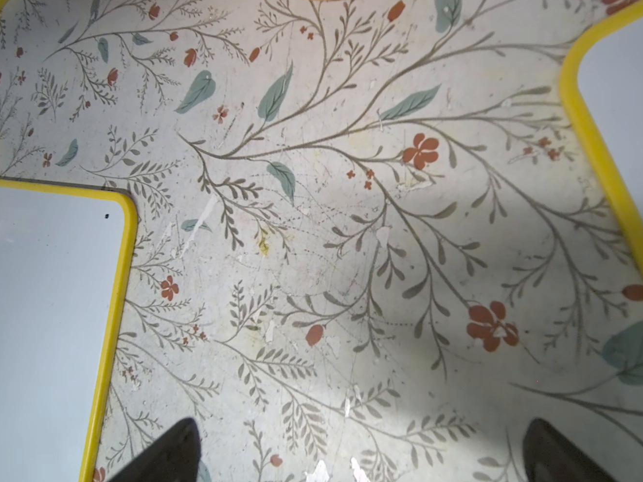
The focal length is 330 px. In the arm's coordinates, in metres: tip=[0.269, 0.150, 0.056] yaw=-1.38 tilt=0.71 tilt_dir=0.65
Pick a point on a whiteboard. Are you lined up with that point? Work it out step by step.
Whiteboard: pixel (31, 339)
Going straight down, the gripper lands at: (407, 398)
Gap right in the picture ≈ -0.285 m
Gap up in the picture ≈ 0.013 m
Picture right, in the arm's axes = (cos(yaw), sin(yaw)) = (cos(-1.38), sin(-1.38)) = (0.190, -0.982)
Picture up, in the arm's axes = (-sin(yaw), cos(yaw)) = (0.982, 0.190)
Move = gap right × picture right + gap up × picture up = -0.285 × (0.190, -0.982) + 0.013 × (0.982, 0.190) = (-0.041, 0.282) m
Goal = tip + move = (0.269, 0.150) + (-0.041, 0.282) = (0.228, 0.432) m
Distance to move = √((-0.041)² + 0.282²) = 0.285 m
Lined up (within 0.02 m)? 0.285 ≥ 0.02, so no
